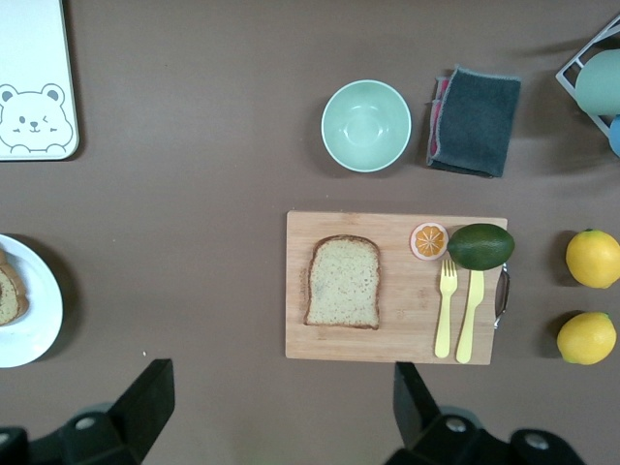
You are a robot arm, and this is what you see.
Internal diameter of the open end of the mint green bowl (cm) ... 10.8 cm
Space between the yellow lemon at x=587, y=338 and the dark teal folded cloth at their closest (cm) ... 24.1 cm
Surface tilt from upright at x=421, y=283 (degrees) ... 88 degrees
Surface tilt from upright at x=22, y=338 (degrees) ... 78 degrees
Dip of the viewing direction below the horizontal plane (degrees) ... 80 degrees
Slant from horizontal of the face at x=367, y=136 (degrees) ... 5 degrees
